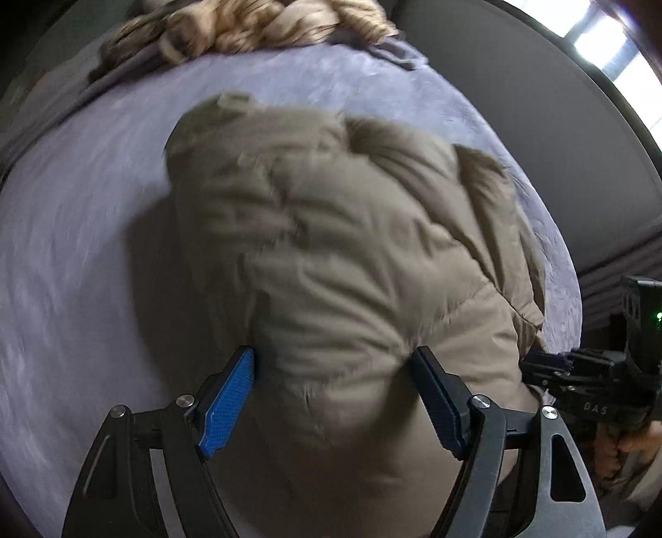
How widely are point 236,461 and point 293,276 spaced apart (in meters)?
0.170

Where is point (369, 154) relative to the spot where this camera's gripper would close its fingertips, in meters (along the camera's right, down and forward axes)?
(0.024, -0.112, 0.013)

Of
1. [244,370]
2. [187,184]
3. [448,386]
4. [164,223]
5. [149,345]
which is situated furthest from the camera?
[164,223]

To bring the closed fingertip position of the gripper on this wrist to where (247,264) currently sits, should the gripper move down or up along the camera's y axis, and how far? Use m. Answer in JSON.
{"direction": "up", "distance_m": 0.042}

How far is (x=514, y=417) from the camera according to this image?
0.199 feet

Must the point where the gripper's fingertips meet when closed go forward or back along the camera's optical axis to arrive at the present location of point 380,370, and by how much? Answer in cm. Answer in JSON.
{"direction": "back", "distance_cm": 2.2}

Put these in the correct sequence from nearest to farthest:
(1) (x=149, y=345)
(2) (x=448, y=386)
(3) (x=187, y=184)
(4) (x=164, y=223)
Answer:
(2) (x=448, y=386)
(3) (x=187, y=184)
(1) (x=149, y=345)
(4) (x=164, y=223)

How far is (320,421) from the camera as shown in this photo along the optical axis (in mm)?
101

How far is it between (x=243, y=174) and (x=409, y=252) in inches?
3.99

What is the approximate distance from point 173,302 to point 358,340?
0.178 m

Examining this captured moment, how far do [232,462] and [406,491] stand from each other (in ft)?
0.489

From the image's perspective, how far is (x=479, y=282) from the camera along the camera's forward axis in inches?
4.96

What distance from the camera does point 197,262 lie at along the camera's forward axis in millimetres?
143

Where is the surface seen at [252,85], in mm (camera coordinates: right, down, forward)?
(-131, -320, 315)

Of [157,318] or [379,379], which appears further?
[157,318]

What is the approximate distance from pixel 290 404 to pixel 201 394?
4.2 cm

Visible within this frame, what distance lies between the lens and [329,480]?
0.096m

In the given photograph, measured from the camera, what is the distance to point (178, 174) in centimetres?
15.7

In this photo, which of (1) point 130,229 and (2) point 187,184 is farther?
(1) point 130,229

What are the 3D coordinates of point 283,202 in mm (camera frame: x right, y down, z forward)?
(-25, -40, 126)

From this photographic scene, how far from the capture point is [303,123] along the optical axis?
14.7cm

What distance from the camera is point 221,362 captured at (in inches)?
7.39

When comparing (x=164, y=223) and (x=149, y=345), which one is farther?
(x=164, y=223)

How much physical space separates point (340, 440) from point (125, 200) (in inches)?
12.86

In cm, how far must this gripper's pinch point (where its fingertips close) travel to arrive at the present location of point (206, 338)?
12.4

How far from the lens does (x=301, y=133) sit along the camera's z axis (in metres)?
0.144

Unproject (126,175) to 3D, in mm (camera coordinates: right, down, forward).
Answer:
(-271, -137, 233)
